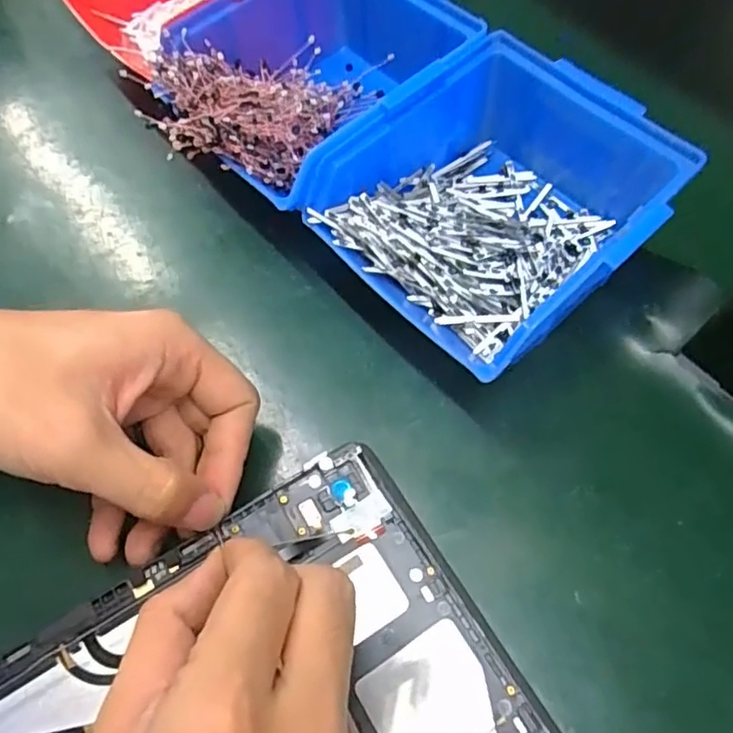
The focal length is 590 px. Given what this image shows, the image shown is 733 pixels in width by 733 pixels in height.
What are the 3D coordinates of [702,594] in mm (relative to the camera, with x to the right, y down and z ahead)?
(135, 91, 236)

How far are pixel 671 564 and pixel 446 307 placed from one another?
0.144 meters

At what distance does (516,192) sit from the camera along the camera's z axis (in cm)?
32.1

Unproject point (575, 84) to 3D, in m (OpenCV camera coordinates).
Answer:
(0.094, -0.127, 0.266)

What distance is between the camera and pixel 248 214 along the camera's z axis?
12.76 inches

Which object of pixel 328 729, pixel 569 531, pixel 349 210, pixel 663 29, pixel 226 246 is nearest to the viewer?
pixel 328 729

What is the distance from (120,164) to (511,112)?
0.229m

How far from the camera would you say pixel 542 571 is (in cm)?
24.1

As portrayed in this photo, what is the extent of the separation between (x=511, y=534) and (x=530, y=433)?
4.7 centimetres

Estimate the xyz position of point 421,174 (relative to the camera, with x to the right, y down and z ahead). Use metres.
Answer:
(0.029, -0.100, 0.309)

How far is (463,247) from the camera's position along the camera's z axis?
0.944ft

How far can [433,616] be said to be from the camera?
0.214m

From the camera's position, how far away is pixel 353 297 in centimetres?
29.7

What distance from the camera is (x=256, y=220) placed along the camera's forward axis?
32.3 cm

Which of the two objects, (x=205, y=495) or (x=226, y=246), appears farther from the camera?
(x=226, y=246)

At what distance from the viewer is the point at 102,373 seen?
20.4 cm

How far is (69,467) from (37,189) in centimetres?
22.4

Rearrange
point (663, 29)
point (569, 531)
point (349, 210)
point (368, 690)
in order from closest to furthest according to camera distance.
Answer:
1. point (368, 690)
2. point (569, 531)
3. point (349, 210)
4. point (663, 29)

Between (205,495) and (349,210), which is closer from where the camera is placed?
(205,495)

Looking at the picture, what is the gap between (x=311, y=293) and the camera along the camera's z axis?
0.995 feet

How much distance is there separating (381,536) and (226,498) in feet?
0.202

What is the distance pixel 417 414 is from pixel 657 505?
11.0 cm

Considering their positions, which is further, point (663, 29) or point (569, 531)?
point (663, 29)
